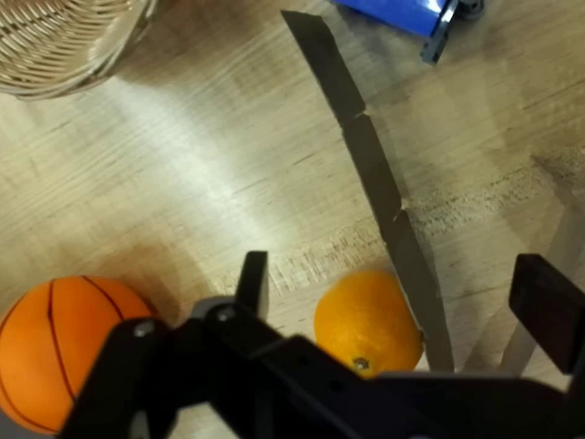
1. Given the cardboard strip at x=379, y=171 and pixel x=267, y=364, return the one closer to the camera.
pixel x=267, y=364
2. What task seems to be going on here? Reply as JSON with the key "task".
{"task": "a gripper is reaching toward objects on a table, perhaps to pick one up"}
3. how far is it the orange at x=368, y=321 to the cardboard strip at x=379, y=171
~6.9 cm
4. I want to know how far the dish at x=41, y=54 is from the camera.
~22.7 cm
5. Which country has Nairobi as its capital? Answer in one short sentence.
Nairobi is the capital of Kenya.
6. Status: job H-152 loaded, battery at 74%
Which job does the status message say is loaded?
The loaded job is H-152.
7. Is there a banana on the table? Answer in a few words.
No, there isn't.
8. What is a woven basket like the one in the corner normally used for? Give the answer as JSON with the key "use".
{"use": "holding or carrying small items such as fruit or bread"}
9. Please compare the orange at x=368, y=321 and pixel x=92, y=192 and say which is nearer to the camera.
the orange at x=368, y=321
